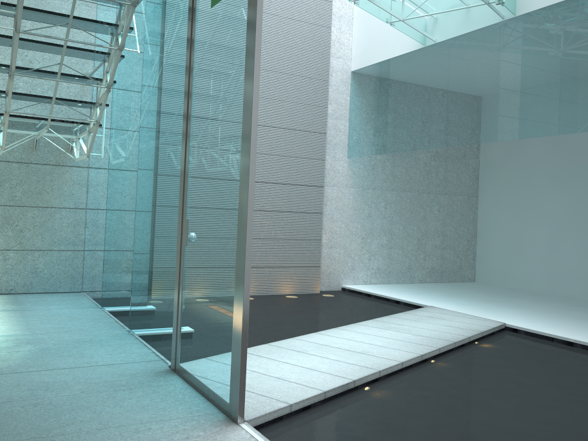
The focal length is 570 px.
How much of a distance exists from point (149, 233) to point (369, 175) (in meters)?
4.17

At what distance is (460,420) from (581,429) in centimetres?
53

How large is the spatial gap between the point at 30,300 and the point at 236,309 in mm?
3285

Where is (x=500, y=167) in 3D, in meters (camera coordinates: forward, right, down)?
(7.88, 2.83, -0.72)

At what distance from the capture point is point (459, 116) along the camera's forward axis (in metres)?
5.48

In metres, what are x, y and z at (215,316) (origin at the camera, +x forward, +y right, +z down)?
(2.58, -0.35, 0.43)

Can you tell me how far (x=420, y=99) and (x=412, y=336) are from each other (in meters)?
2.78

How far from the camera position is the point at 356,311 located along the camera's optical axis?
5540mm

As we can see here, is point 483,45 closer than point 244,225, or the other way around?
point 244,225

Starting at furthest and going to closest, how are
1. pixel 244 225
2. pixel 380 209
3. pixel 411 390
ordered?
pixel 380 209, pixel 411 390, pixel 244 225

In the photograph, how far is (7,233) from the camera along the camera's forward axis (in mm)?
5171

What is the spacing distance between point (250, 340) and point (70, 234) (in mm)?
2398

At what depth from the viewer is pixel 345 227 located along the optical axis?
23.2ft

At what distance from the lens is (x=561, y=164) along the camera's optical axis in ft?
23.3

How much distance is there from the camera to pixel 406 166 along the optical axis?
753 cm

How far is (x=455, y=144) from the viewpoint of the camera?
217 inches

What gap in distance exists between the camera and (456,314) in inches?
209

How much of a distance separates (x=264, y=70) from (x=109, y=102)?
6.61 ft

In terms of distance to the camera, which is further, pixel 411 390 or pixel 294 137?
pixel 294 137

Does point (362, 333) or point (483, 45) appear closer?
point (362, 333)

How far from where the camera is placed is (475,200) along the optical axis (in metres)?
8.18

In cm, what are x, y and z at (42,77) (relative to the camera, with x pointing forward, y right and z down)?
(380, -171, -97)

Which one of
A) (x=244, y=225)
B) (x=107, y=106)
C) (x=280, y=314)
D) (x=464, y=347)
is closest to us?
(x=244, y=225)
